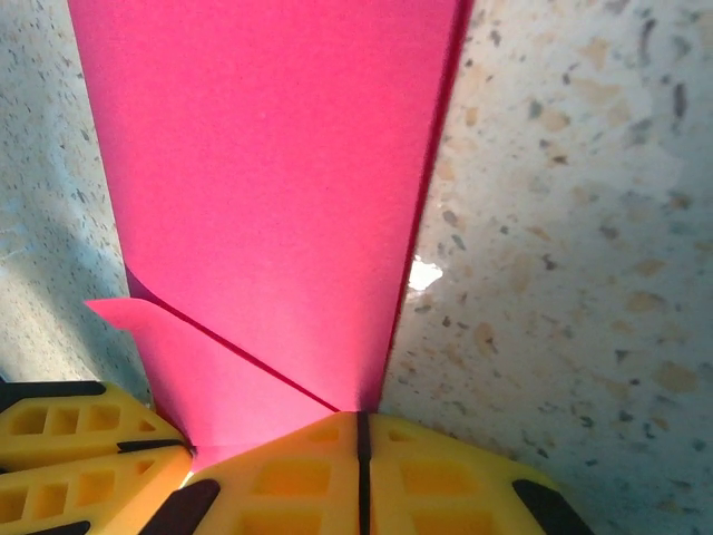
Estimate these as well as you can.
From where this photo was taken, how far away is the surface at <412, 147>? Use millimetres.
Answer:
62
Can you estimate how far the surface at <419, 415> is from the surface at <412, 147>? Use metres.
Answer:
0.049
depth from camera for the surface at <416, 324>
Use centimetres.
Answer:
7.5
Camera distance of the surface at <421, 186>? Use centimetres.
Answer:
6.4
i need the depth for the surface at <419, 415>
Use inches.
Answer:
3.2
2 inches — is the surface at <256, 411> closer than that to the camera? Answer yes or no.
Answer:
No
